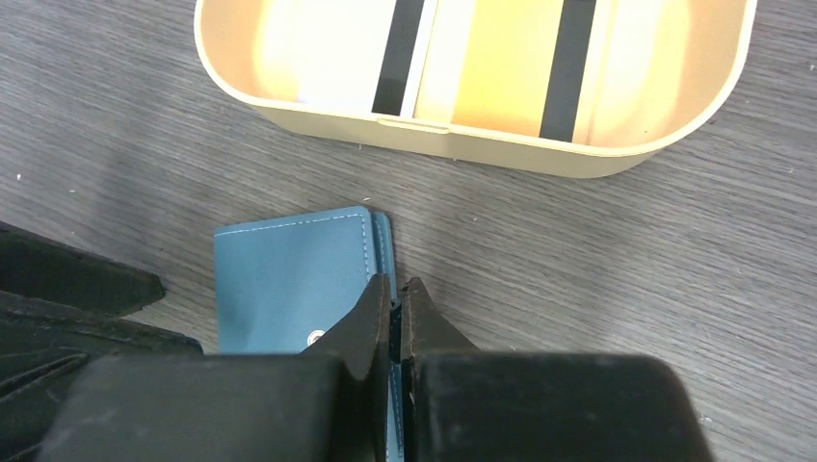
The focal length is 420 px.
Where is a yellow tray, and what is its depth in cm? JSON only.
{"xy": [668, 45], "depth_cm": 16.3}
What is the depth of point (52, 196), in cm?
21.8
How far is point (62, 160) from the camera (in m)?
0.219
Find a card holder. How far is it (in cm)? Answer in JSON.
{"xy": [299, 262], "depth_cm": 17.0}
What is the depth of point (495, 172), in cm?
17.6
